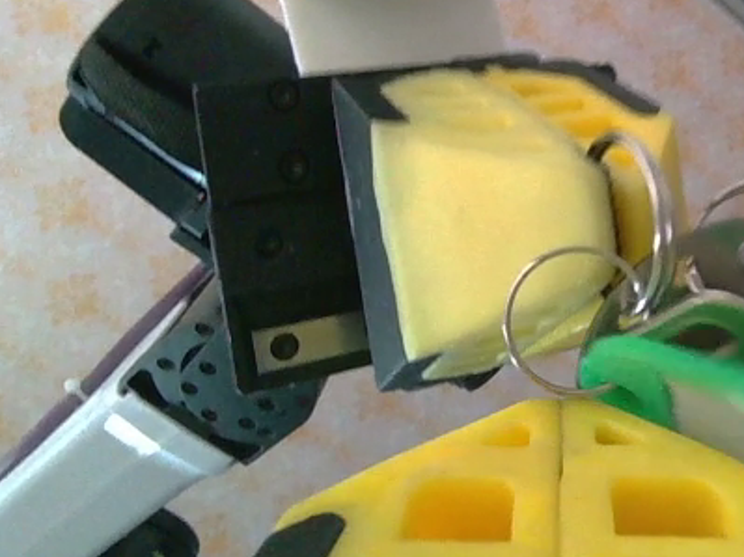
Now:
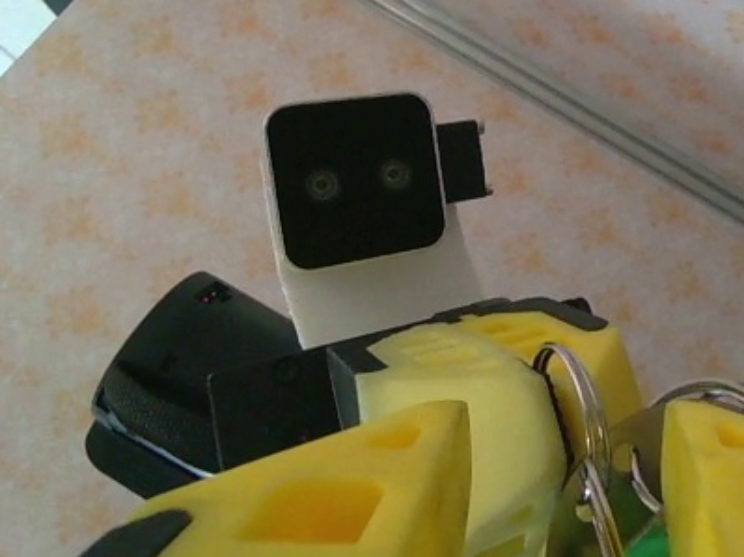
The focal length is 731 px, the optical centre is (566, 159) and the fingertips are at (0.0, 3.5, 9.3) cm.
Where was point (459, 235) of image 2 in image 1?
out of view
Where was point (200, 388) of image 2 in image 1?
[186, 90]
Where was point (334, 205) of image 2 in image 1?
out of view
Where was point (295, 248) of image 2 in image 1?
out of view
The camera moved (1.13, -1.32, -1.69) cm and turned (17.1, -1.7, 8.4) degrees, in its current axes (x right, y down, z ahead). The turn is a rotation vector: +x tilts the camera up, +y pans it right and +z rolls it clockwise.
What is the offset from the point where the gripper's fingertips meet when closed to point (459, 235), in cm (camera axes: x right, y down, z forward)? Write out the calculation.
Match in image 1: out of view, so can't triangulate
Depth by eye ≈ 19.7 cm
Right of the camera = (x - centre x) * depth / focal length = (459 - 566) * 19.7 / 731 = -2.9 cm
Down from the camera = (y - centre y) * depth / focal length = (235 - 159) * 19.7 / 731 = 2.0 cm
From the fingertips = (right, down, depth) - fingertips = (-2.9, 2.0, 19.7) - (0.0, 3.5, 9.3) = (-2.9, -1.5, 10.4) cm
Between the fingers? no
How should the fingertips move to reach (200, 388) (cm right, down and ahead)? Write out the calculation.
Match in image 1: (186, 90)
Lens distortion: too large to triangulate
Depth by eye ≈ 23.6 cm
Right of the camera ≈ -12.0 cm
Down from the camera ≈ 7.5 cm
From the fingertips = (right, down, depth) - fingertips = (-12.0, 7.5, 23.6) - (0.0, 3.5, 9.3) = (-12.0, 4.0, 14.3) cm
Between the fingers? no
